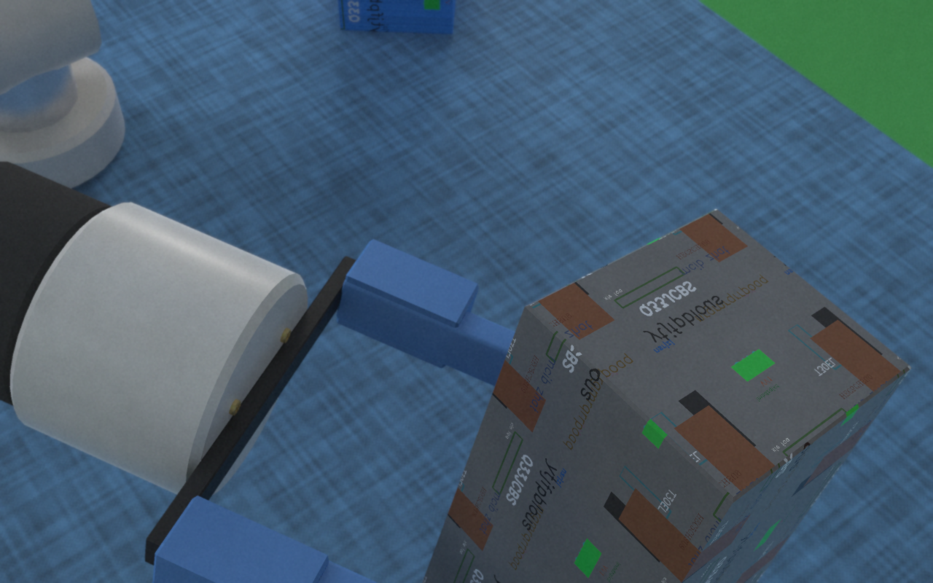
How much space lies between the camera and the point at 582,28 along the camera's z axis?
31.78 inches

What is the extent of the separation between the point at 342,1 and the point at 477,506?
0.510 metres

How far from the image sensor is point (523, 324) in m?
0.302

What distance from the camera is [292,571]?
329 mm

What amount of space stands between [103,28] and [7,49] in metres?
0.174

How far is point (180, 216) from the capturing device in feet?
2.291

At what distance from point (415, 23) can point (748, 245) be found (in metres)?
0.501

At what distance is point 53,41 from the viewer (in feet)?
2.133

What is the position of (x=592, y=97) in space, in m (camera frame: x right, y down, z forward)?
(0.078, -0.121, 0.765)

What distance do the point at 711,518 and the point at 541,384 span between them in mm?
54

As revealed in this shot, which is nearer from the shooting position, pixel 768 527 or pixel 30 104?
pixel 768 527

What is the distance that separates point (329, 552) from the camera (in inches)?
22.24

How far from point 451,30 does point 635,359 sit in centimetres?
54.1

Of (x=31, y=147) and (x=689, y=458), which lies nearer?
(x=689, y=458)

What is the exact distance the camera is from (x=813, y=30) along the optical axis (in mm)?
1916

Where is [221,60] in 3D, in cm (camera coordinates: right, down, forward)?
(-15.7, -14.8, 78.5)

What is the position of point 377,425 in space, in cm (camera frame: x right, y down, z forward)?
(-4.4, 6.6, 60.9)

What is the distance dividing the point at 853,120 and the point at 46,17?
18.58 inches

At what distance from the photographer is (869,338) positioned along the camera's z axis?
319mm

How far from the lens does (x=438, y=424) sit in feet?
2.001

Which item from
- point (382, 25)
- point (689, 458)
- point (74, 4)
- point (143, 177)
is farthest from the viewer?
point (382, 25)

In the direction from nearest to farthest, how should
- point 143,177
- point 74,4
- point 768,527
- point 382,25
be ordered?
point 768,527 → point 74,4 → point 143,177 → point 382,25
